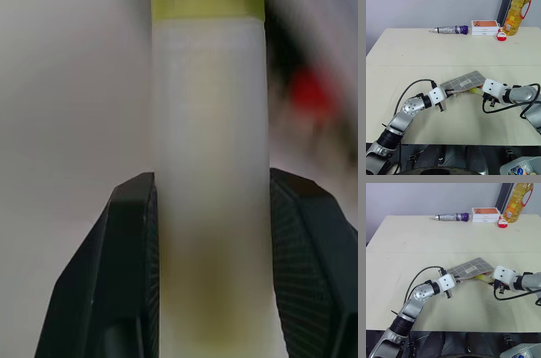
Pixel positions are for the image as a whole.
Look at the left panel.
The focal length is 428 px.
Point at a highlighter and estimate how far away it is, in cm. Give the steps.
Pixel: (206, 161)
Edge pixels: (155, 142), (267, 139)
Span in pixels = √((267 - 155)² + (142 - 139)²) = 112 px
Actual span ≈ 2.3 cm
Depth = focal length × actual span / span in pixels = 428 × 2.3 / 112 = 8.8 cm
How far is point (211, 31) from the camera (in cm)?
9.1
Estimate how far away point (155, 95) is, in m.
0.090
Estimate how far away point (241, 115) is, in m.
0.088
